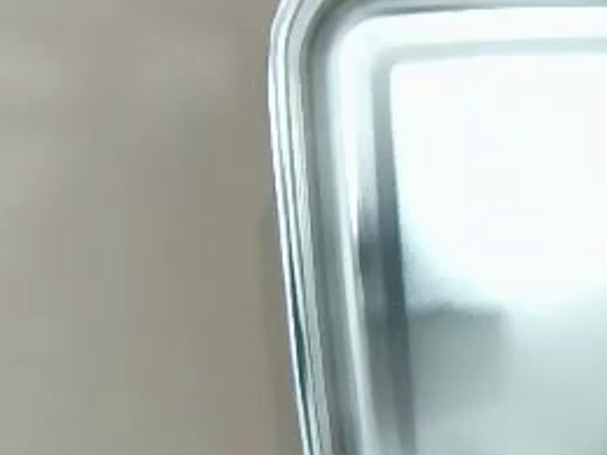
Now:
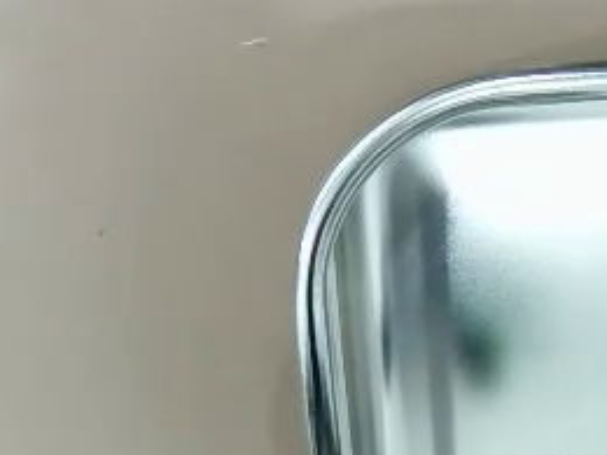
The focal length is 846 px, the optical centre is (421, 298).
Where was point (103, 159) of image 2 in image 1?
[142, 43]
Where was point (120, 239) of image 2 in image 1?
[150, 102]
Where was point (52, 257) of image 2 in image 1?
[98, 116]
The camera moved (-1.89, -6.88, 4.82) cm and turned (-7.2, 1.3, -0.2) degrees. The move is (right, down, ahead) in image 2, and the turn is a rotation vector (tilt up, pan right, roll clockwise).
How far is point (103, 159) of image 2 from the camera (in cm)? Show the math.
Same point in image 1: (142, 43)
Lens distortion: too large to triangulate
Depth by eye ≈ 15.4 cm
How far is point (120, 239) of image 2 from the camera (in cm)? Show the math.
Same point in image 1: (150, 102)
Lens distortion: too large to triangulate
Depth by eye ≈ 16.0 cm
